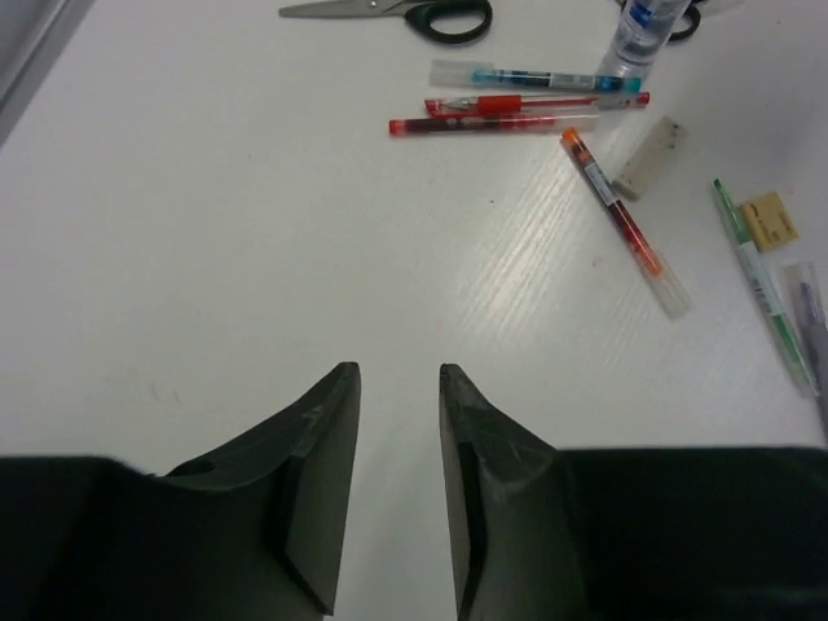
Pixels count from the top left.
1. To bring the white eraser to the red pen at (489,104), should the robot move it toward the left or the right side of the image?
left
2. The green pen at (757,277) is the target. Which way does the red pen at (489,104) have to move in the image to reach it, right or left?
right
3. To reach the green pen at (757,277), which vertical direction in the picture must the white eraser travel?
down
